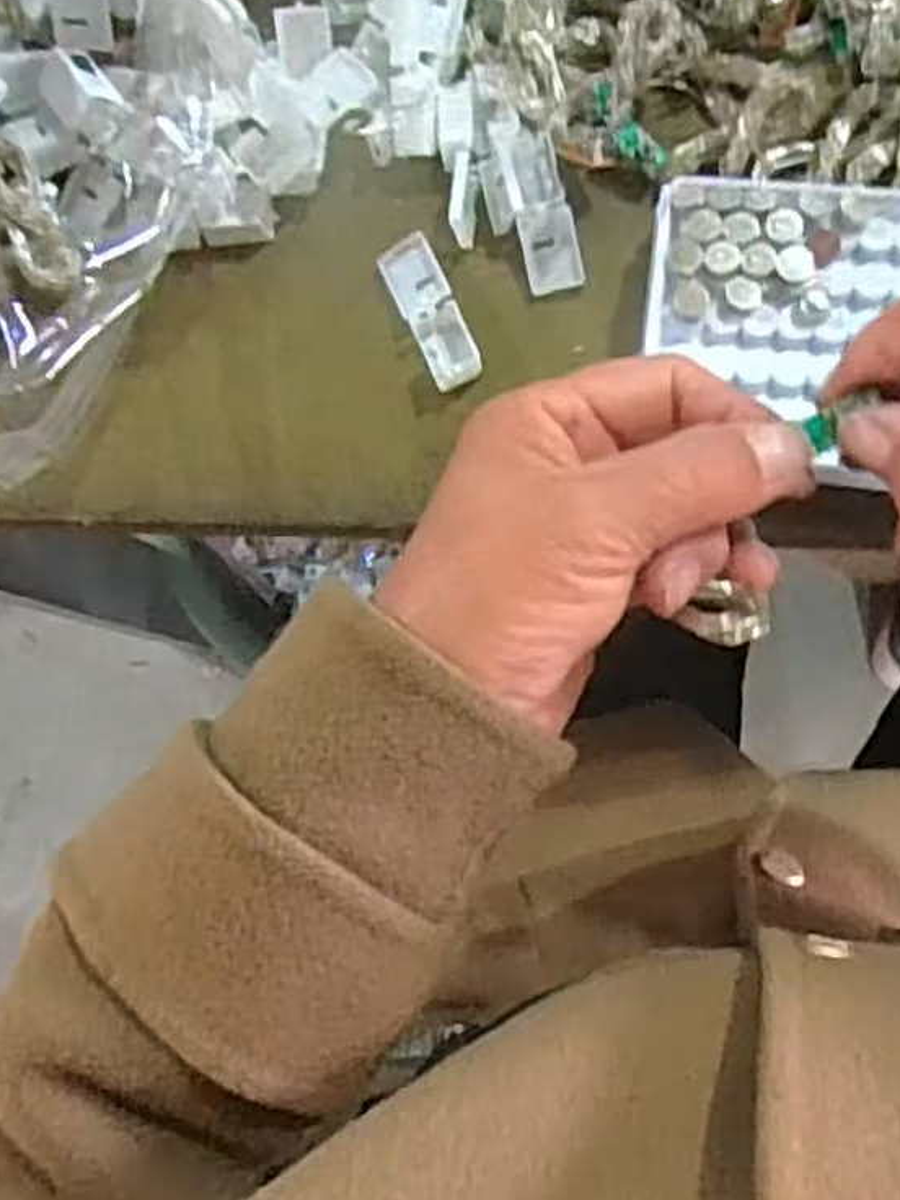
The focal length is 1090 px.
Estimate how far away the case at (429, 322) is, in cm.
38.3
